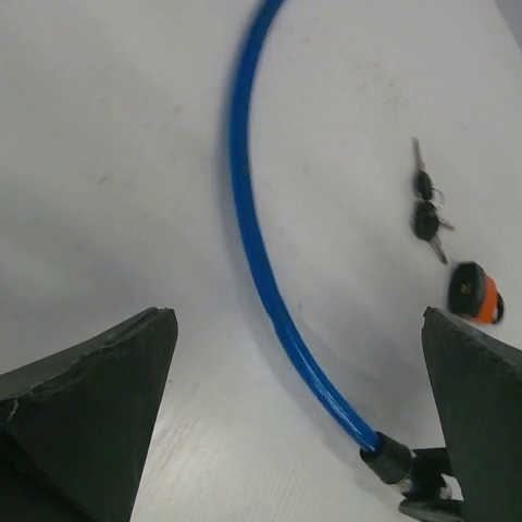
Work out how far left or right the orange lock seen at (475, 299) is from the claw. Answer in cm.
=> 14.3 centimetres to the right.
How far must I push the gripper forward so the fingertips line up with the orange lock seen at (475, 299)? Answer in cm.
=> 11.8 centimetres.
